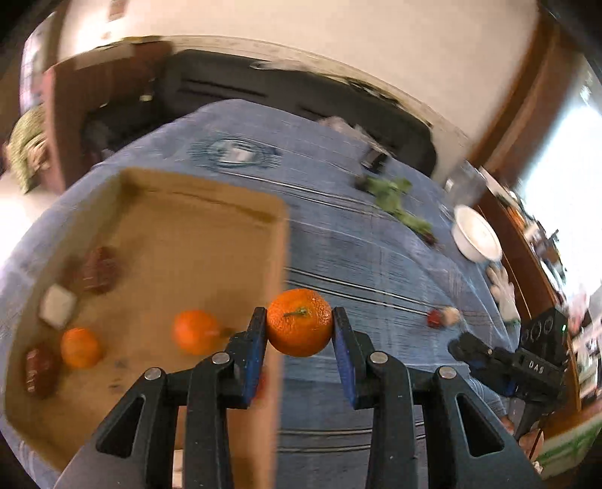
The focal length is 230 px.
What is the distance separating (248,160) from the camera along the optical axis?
35.3 centimetres

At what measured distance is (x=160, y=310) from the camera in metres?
0.162

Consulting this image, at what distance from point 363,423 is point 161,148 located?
0.442 m

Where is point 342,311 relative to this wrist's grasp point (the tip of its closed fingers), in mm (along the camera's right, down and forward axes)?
(22, -5, -16)

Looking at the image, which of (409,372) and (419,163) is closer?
(409,372)

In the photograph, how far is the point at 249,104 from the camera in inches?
20.76

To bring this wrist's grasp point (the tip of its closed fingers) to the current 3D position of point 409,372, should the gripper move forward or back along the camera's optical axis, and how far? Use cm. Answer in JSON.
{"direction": "back", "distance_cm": 5.7}

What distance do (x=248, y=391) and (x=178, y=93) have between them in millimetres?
1612

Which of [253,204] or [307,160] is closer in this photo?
[253,204]

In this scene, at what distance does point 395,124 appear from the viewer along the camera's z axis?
1.122 m

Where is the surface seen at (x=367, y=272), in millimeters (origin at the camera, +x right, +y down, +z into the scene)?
(83, 23, 276)

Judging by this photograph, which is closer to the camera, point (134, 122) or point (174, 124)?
point (174, 124)

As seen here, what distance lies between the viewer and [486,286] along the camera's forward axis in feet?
1.155

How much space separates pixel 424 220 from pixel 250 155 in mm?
368

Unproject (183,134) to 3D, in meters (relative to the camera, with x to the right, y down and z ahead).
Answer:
(-0.213, -0.216, 0.344)

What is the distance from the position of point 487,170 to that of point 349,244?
1236 mm

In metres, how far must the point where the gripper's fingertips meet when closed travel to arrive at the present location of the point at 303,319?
0.025

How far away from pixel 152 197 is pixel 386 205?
375 millimetres

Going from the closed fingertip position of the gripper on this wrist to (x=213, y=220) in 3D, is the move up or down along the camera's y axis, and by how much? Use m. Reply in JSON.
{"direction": "up", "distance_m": 0.071}

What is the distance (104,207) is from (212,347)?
0.192 meters

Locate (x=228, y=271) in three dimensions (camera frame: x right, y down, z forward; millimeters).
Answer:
(-67, 17, 210)

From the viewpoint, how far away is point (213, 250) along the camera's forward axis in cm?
21.8

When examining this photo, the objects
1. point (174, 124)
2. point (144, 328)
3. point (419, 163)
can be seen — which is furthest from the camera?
point (419, 163)

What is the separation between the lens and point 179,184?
0.750ft

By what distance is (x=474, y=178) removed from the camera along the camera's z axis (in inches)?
17.04

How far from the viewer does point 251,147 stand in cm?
38.5

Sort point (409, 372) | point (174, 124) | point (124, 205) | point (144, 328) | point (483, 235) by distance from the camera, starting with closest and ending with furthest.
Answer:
point (409, 372), point (144, 328), point (124, 205), point (174, 124), point (483, 235)
